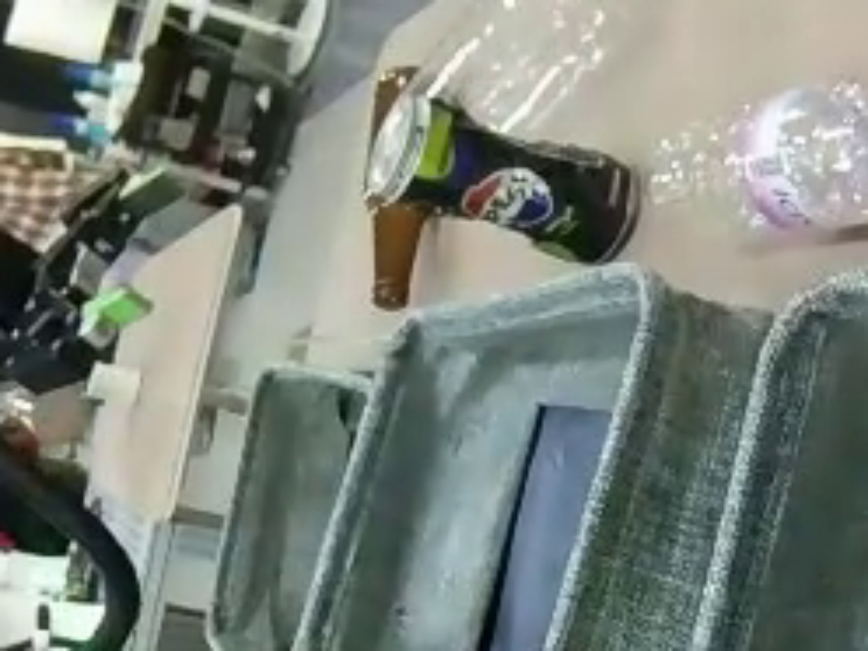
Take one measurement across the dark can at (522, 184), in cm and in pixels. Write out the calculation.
Real span ≈ 14.1 cm
Endpoints: (376, 143), (636, 217)
Span in pixels = sqrt((636 - 376)^2 + (217 - 143)^2) = 270 px
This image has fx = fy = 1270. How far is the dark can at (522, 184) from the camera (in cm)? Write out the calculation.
Depth = focal length * real span / span in pixels = 1270 * 14.1 / 270 = 66.3 cm
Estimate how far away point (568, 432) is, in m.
0.65
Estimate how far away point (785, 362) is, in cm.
36.8
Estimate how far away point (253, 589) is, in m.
0.98
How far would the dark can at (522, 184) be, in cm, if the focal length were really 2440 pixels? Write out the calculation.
Depth = focal length * real span / span in pixels = 2440 * 14.1 / 270 = 127.4 cm
